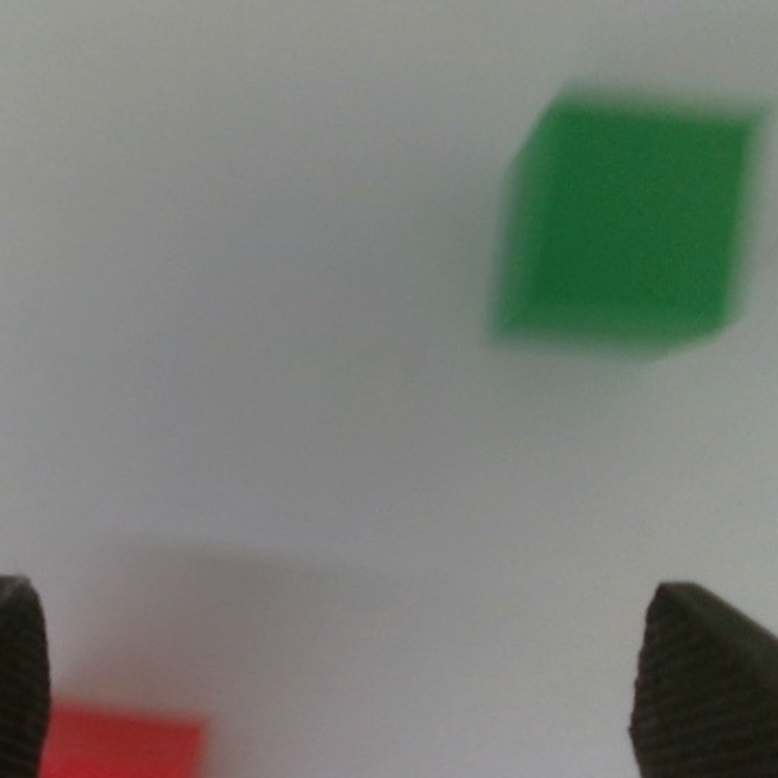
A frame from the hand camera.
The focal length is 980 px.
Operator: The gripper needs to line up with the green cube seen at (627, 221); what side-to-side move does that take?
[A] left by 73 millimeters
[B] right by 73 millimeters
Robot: B
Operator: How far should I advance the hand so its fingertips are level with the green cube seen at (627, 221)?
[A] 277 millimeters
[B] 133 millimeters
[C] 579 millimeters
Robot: B
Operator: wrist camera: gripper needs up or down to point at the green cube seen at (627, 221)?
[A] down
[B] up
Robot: B
